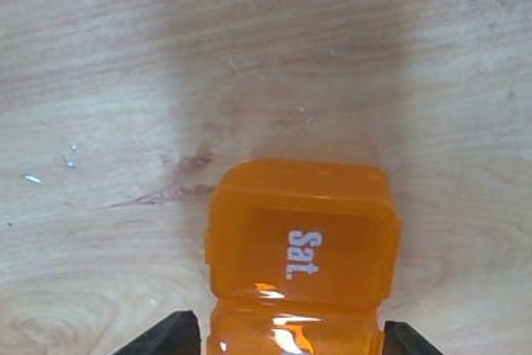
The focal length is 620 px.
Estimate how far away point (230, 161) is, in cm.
14.5
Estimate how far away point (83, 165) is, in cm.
14.6
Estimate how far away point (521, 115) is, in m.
0.138
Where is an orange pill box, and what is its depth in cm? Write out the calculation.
Pixel: (303, 221)
Edges: (210, 274), (389, 287)
Size in the image = √((389 − 210)² + (287 − 274)²) = 179 px
Real size ≈ 3.8 cm
Distance = focal length × real size / size in the image = 620 × 3.8 / 179 = 13.2 cm
